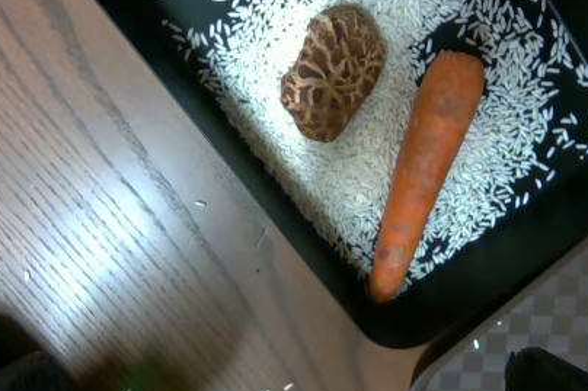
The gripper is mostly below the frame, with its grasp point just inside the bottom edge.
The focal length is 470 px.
How far do the arm's fingertips sit from the black tray at (451, 300)?
19.1 centimeters away.
Going by the picture from the wrist, should the gripper shift up or shift down to point at the carrot at (451, 85)?
Up.
Determine if the end effector, advanced 40 centimeters along its pointing direction, would still be short of the carrot at (451, 85). Reply YES or NO.
NO
